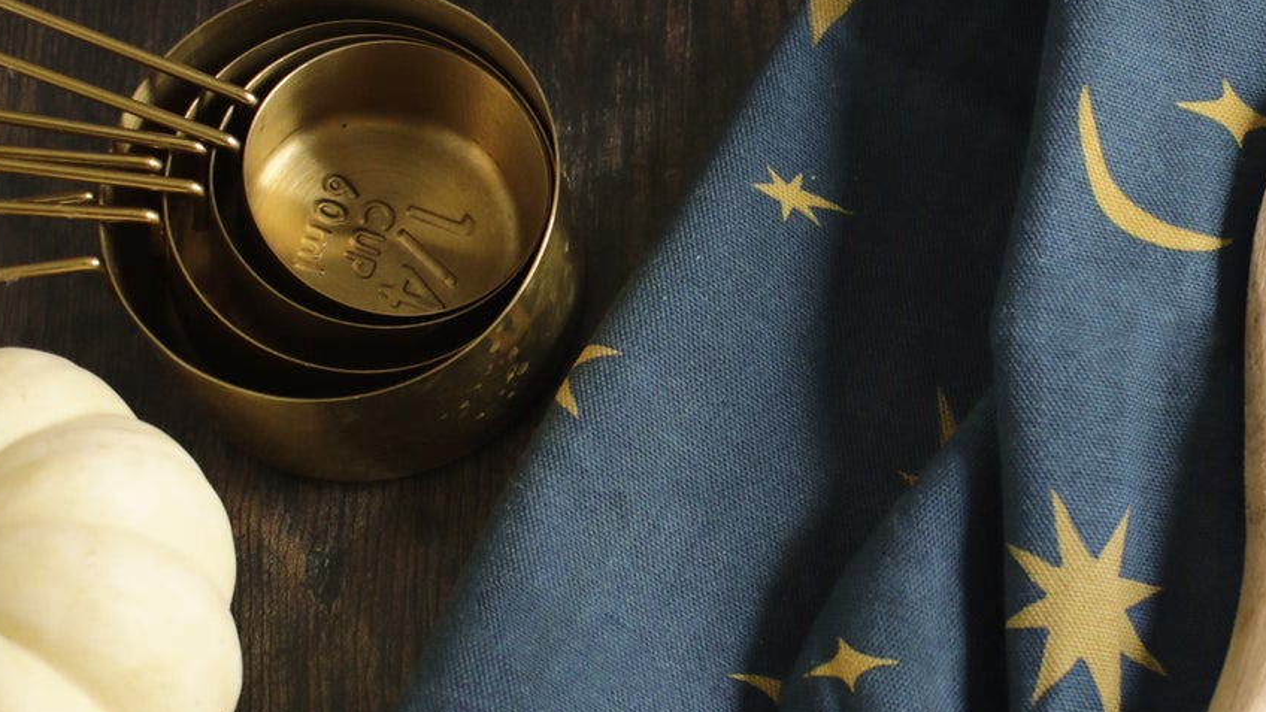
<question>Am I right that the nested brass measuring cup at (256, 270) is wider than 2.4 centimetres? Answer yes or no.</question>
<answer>yes</answer>
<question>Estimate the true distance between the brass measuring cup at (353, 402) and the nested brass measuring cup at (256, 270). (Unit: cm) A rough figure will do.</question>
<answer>Best guess: 3 centimetres.</answer>
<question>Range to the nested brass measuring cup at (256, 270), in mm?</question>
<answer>That's 541 millimetres.</answer>
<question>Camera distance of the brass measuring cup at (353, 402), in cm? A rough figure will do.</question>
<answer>The depth is 54 centimetres.</answer>
